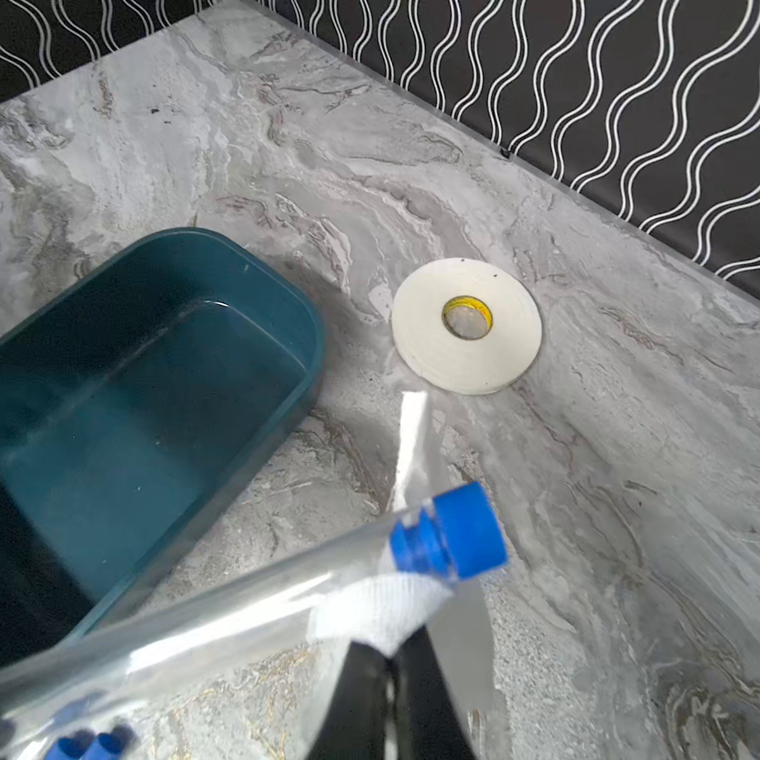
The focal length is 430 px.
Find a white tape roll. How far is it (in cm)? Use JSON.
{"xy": [459, 299], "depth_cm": 35.9}
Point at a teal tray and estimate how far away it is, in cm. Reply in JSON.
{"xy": [41, 486], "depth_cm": 28.0}
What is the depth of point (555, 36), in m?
0.396
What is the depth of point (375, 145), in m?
0.454
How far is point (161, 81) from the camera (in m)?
0.488
